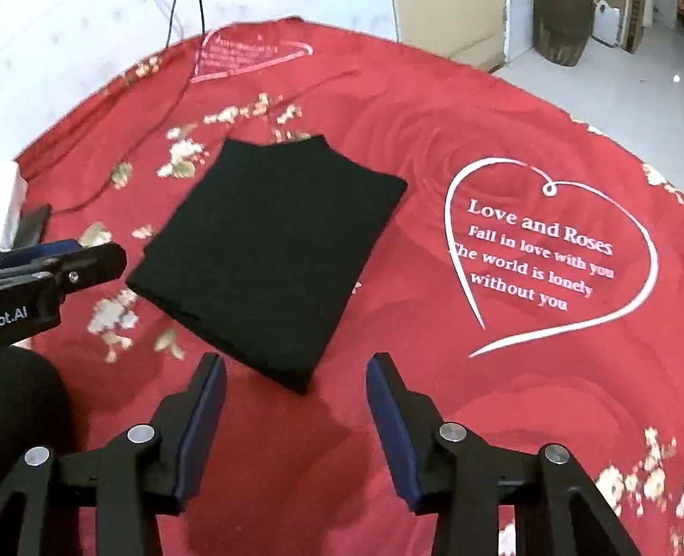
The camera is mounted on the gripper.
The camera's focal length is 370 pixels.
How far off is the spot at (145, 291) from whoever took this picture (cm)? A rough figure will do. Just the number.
30
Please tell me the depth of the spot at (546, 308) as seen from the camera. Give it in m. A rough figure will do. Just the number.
0.26
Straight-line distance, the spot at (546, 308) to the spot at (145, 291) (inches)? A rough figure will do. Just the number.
14
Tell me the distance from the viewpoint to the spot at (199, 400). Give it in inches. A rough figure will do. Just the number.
4
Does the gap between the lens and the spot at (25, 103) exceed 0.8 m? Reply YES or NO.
NO
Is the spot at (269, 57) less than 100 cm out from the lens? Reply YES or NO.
YES
